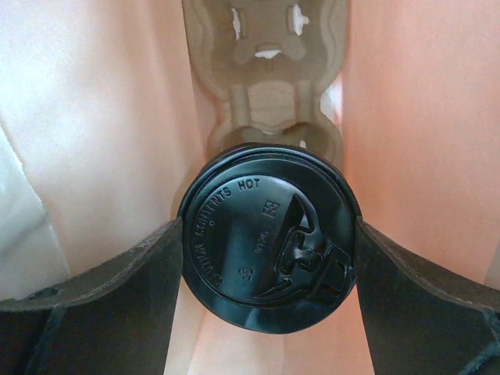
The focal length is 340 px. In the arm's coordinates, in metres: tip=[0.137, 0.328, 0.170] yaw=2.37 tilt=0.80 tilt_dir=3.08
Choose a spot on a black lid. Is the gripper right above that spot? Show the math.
Black lid: at (270, 207)
Spot straight below the gripper: (268, 225)
Error right in the picture ≈ -0.005 m
Error up in the picture ≈ 0.014 m
Picture right, in the arm's axes = (cos(yaw), sin(yaw)) = (cos(2.37), sin(2.37)) = (-0.717, 0.697)
Picture up, in the arm's axes = (-sin(yaw), cos(yaw)) = (-0.697, -0.717)
Move = error right * picture right + error up * picture up = -0.005 * (-0.717, 0.697) + 0.014 * (-0.697, -0.717) = (-0.006, -0.014) m
Goal = tip + move = (0.137, 0.328) + (-0.006, -0.014) = (0.131, 0.314) m
Distance to move = sqrt((-0.006)^2 + (-0.014)^2) = 0.015 m
Lined up (within 0.02 m)? 0.015 < 0.02, so yes
